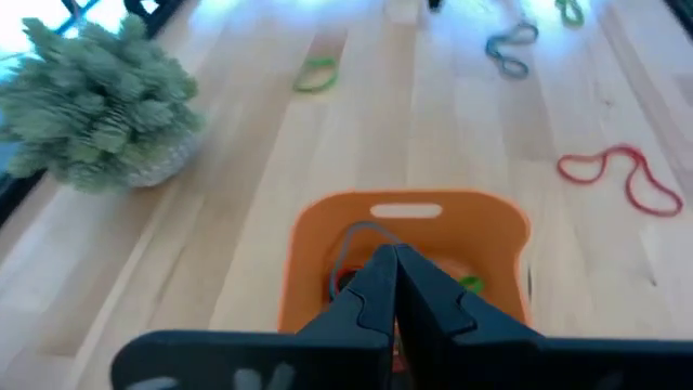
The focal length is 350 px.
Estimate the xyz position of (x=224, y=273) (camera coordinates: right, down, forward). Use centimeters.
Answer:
(-10.3, 6.1, 28.7)

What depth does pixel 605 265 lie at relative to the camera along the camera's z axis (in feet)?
0.873

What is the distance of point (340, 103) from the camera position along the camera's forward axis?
15.71 inches

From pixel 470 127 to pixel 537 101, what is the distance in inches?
3.37

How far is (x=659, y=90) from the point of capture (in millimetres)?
371

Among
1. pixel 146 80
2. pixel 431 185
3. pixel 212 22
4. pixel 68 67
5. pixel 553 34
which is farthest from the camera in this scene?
pixel 212 22

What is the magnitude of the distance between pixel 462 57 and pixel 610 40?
0.183 m

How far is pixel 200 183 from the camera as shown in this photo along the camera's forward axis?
0.345 meters

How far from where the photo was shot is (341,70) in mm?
434

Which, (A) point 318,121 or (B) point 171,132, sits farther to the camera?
(A) point 318,121

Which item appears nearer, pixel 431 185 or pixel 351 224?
pixel 351 224

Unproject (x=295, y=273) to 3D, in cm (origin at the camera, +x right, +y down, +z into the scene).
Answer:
(-3.3, 4.5, 20.9)

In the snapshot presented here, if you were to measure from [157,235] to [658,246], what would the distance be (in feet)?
1.369

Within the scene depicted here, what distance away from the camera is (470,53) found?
0.435m

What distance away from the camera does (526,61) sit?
0.417 m

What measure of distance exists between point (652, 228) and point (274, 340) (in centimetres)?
35.3

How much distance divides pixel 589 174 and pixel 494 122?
3.95 inches

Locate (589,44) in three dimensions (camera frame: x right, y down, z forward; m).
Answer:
(0.296, -0.189, 0.427)

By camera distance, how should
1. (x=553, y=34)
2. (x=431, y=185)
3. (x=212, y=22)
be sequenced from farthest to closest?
1. (x=212, y=22)
2. (x=553, y=34)
3. (x=431, y=185)

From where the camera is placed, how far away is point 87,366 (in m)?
0.252

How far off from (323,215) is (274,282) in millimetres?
86

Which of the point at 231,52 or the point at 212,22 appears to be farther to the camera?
the point at 212,22

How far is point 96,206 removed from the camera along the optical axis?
0.338 meters
